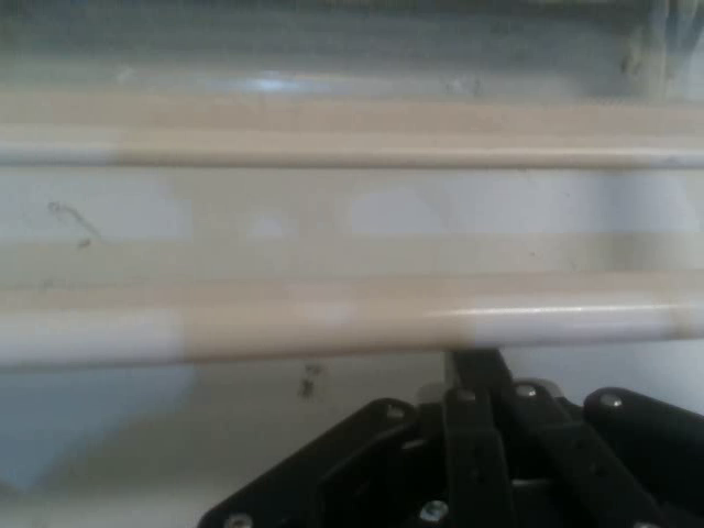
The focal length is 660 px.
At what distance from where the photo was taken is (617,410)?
0.134 meters

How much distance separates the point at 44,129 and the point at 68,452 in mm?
149

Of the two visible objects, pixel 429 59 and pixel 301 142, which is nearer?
pixel 301 142

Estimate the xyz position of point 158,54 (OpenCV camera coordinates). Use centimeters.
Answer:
(-10.3, -11.1, 35.5)

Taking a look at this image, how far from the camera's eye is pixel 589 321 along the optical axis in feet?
0.515

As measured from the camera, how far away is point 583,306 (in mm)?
157

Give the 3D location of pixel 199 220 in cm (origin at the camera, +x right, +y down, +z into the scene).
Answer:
(-7.1, -2.0, 30.9)

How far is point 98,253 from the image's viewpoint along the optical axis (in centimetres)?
29.4

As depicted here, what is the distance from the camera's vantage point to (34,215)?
0.980 ft

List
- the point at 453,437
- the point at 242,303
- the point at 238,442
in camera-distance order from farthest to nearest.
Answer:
the point at 238,442, the point at 242,303, the point at 453,437

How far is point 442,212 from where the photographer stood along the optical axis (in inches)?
13.02

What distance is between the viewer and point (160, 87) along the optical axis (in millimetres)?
344

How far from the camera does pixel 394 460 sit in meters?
0.127

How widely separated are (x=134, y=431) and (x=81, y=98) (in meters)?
0.146

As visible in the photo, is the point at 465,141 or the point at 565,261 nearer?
the point at 465,141

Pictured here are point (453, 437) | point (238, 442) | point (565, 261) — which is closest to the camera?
point (453, 437)

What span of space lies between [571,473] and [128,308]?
92mm

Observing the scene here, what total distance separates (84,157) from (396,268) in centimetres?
18.4

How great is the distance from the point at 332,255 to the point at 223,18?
0.162 metres

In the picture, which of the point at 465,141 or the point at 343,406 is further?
the point at 343,406

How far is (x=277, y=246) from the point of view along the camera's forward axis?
0.308 metres

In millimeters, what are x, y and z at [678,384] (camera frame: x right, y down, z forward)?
(145, 54, 299)

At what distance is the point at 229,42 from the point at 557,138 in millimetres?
249
